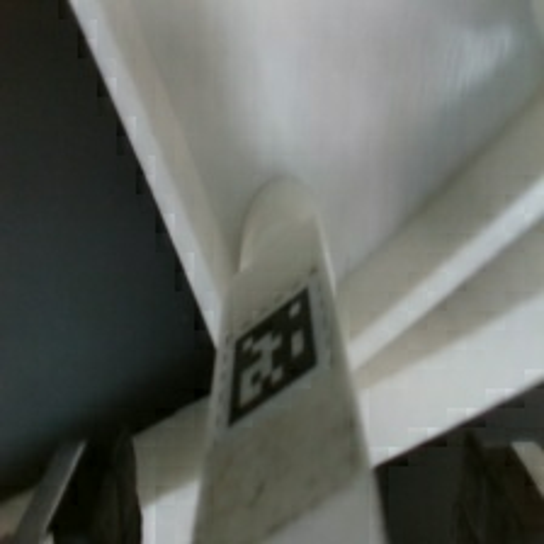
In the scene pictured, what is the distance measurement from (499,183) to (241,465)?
121 millimetres

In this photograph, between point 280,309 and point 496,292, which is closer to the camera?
point 280,309

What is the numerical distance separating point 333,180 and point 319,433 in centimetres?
8.2

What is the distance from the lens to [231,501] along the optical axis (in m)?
0.076

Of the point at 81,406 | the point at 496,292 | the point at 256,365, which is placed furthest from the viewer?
the point at 81,406

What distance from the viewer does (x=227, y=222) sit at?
146 millimetres

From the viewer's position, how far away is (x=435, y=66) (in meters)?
0.137

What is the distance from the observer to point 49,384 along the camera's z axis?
16.2cm

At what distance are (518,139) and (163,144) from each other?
0.423ft

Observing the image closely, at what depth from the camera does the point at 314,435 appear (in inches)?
2.89

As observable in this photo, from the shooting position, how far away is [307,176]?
144 millimetres

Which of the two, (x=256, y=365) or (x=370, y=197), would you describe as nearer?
(x=256, y=365)

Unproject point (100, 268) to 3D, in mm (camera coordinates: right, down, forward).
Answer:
(-68, 0, 150)

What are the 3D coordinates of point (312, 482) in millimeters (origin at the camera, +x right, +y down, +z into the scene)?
(6, 21, 68)

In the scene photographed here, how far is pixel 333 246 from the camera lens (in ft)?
0.496

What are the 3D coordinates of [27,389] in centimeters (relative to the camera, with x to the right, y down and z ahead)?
(-10.5, 2.9, 16.2)

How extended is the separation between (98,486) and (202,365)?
0.293ft

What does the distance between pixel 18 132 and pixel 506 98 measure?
0.577 ft

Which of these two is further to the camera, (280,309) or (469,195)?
(469,195)

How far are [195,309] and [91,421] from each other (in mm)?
56

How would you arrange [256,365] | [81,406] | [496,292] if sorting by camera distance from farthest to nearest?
[81,406]
[496,292]
[256,365]

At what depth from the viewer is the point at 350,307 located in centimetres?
14.9

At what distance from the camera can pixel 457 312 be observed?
0.433 ft
